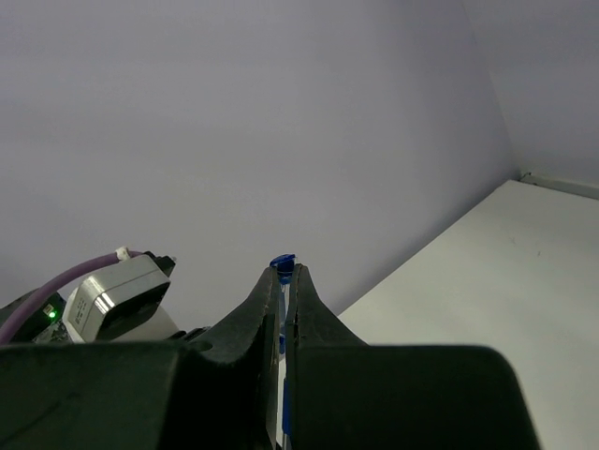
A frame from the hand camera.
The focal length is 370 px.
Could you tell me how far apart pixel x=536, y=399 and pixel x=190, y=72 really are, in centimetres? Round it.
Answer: 60
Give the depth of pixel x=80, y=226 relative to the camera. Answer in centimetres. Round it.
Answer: 53
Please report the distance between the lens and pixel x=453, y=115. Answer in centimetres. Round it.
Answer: 68
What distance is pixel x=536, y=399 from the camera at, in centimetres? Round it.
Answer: 41
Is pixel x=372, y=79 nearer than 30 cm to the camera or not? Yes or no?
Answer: no
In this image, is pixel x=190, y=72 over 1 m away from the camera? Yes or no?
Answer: no
